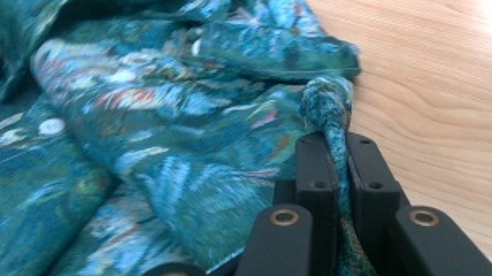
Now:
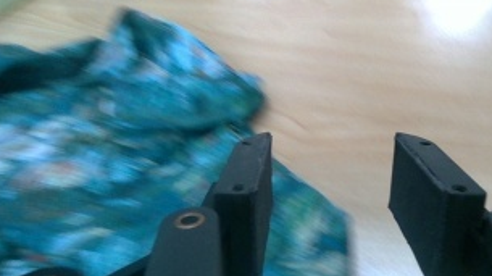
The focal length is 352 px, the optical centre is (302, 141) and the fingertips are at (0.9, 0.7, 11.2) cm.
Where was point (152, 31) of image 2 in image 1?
out of view
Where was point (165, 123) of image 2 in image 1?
[249, 71]
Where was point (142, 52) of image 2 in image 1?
[237, 0]
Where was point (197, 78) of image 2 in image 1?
[293, 34]
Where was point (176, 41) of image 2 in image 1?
out of view
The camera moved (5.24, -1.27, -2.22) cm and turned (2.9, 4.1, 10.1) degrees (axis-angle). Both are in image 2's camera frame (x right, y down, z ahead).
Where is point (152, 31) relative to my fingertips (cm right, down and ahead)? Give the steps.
Same point in image 1: out of view, so can't triangulate
Depth ≈ 29.5 cm
Right of the camera ≈ -12.7 cm
Down from the camera ≈ -9.3 cm
Offset = (right, down, depth) − fingertips = (-12.7, -9.3, 29.5) − (0.9, 0.7, 11.2) = (-13.6, -10.0, 18.3) cm
Between the fingers? no
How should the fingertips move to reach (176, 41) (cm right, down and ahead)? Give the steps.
Same point in image 1: out of view, so can't triangulate
Depth ≈ 28.6 cm
Right of the camera = (x − centre x) × depth / focal length = (176 − 302) × 28.6 / 352 = -10.2 cm
Down from the camera = (y − centre y) × depth / focal length = (41 − 141) × 28.6 / 352 = -8.1 cm
Offset = (right, down, depth) − fingertips = (-10.2, -8.1, 28.6) − (0.9, 0.7, 11.2) = (-11.1, -8.8, 17.4) cm
Between the fingers? no
